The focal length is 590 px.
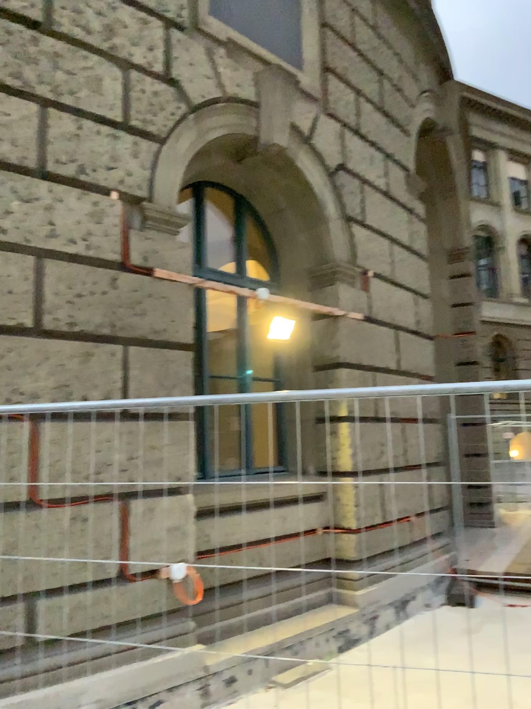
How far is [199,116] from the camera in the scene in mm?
4699

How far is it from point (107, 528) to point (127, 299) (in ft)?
4.89

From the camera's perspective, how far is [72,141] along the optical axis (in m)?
3.92

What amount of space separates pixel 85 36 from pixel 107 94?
0.40m

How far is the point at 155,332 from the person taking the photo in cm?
412

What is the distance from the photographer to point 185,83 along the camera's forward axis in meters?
4.63

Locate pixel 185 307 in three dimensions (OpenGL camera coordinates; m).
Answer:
(-0.58, 0.29, -4.34)

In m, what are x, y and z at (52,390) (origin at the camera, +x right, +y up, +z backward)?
(-1.28, -0.26, -3.57)

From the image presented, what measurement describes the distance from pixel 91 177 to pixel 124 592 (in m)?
2.68

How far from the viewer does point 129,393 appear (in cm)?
390

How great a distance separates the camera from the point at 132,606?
3588 millimetres

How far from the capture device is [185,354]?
4.31 meters

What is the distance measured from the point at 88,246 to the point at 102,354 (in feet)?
2.35

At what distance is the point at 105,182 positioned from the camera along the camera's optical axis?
4.05 metres

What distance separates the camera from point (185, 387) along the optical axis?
14.2ft

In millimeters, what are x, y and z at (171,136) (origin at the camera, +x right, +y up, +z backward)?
(-705, 1599, -4465)
